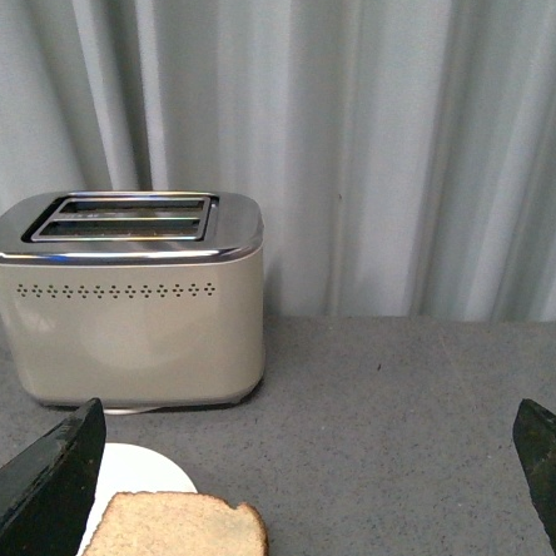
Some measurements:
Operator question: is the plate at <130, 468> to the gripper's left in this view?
yes
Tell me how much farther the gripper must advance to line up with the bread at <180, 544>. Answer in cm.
14.2 cm
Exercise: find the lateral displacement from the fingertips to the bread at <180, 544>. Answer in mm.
64 mm to the left
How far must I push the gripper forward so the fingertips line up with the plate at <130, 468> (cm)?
22.5 cm
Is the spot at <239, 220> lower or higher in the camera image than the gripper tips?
higher
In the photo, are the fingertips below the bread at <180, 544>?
no
